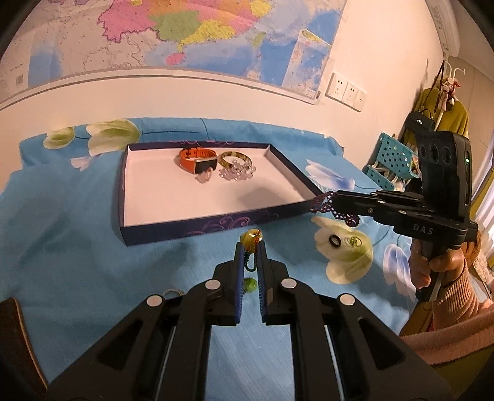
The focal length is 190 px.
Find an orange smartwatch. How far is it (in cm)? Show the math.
Position in the image: (196, 160)
Edges: (179, 160), (217, 160)
Apparent span = 217 - 179 = 38 px
True span ~ 6.2 cm
Distance = focal length * true span / apparent span = 190 * 6.2 / 38 = 31.0 cm
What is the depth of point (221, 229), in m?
0.223
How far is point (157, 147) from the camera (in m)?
0.296
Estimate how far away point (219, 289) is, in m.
0.077
